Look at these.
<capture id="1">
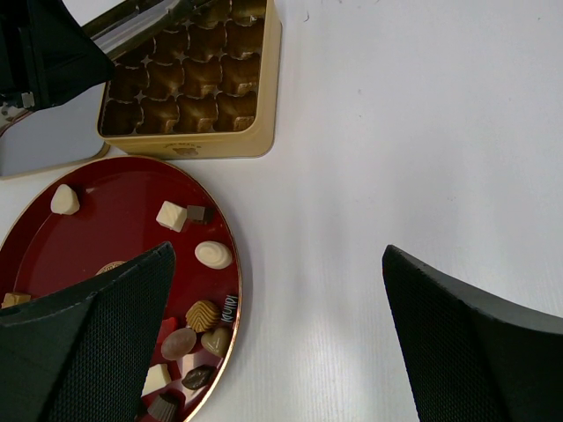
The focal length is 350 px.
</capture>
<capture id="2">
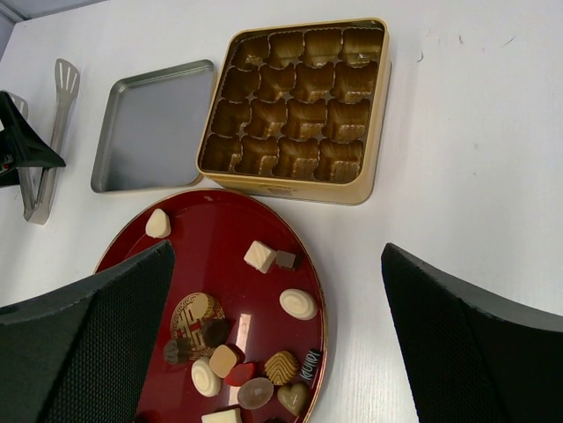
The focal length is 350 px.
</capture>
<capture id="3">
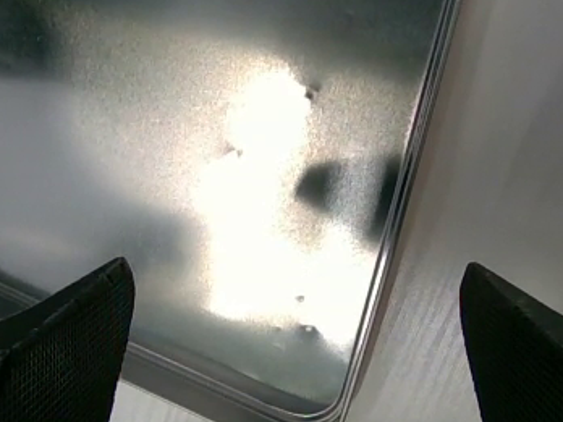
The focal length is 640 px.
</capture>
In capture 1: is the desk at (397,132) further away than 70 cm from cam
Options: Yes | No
No
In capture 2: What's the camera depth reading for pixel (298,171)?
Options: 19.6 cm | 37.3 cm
37.3 cm
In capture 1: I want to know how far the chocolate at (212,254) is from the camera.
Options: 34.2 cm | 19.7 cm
34.2 cm
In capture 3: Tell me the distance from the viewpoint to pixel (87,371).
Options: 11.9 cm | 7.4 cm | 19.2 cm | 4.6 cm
11.9 cm
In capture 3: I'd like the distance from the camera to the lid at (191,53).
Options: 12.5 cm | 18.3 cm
18.3 cm
